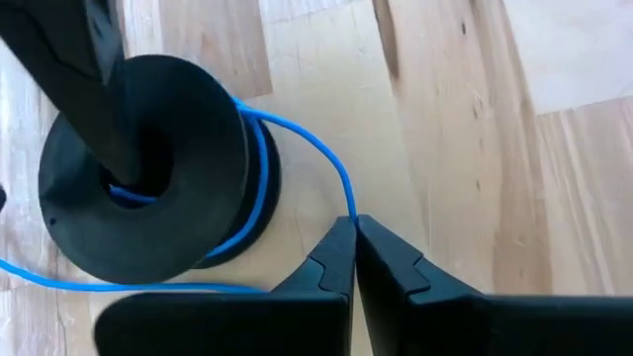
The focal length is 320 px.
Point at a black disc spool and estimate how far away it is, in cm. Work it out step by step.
Pixel: (135, 242)
Edge pixels: (62, 252), (238, 113)
Size in the image = sqrt((238 - 62)**2 + (252 - 113)**2) = 224 px
Physical size ~ 6.9 cm
Depth = focal length * physical size / size in the image = 320 * 6.9 / 224 = 9.9 cm
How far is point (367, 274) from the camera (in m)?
0.085
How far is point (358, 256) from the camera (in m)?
0.090
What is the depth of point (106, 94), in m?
0.070
